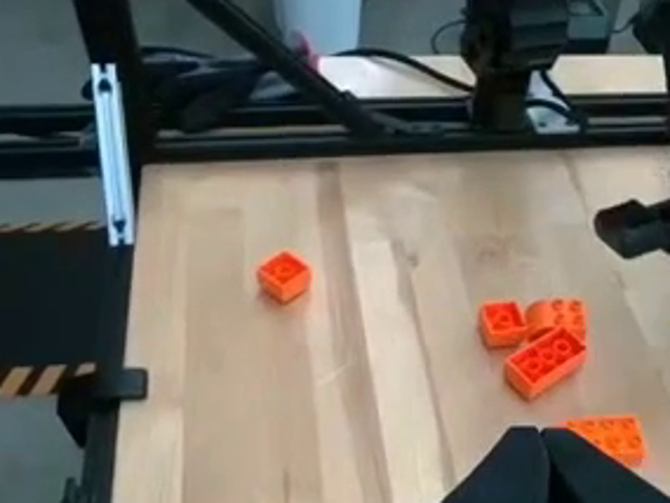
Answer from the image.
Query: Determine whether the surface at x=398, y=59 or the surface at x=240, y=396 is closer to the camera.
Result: The surface at x=240, y=396
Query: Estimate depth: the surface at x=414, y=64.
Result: 35.2 inches
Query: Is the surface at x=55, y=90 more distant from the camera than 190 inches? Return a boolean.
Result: False
